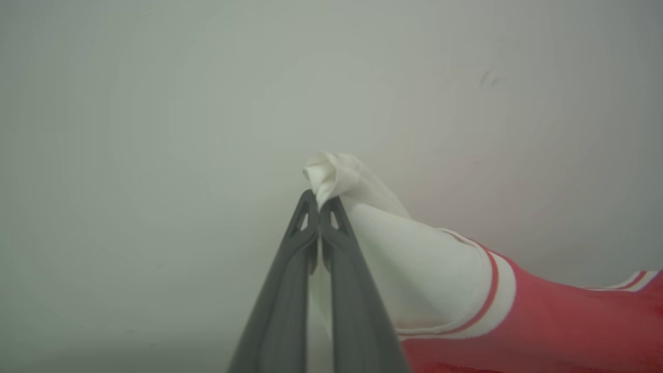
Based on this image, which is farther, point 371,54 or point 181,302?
point 181,302

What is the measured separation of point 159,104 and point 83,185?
0.419ft

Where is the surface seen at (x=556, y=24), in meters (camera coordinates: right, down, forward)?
(0.205, -0.140, 0.218)

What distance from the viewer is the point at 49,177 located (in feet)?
0.819

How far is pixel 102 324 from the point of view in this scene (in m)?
0.328

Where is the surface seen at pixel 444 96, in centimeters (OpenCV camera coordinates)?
(10.7, -7.7, 23.6)

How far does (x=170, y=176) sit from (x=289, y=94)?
0.147 metres

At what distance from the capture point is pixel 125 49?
8.28 inches

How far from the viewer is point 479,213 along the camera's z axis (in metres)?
0.279

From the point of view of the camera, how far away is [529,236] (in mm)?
293

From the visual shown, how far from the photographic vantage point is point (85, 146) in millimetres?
240

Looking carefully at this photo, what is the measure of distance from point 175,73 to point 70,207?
196 millimetres

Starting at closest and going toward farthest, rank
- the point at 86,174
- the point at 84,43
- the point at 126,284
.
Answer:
the point at 84,43, the point at 86,174, the point at 126,284

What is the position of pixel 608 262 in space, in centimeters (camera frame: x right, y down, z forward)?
(37.0, 11.2, 31.5)

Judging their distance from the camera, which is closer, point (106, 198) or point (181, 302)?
point (106, 198)

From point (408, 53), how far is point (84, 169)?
1.101 feet

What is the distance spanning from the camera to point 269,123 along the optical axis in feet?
0.784

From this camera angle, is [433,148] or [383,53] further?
[433,148]

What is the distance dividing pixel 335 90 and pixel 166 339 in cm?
39.5

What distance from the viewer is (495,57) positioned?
0.740 ft

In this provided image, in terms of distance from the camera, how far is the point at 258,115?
23.6 cm

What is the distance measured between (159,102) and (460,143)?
0.289 metres

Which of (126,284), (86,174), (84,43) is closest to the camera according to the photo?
(84,43)
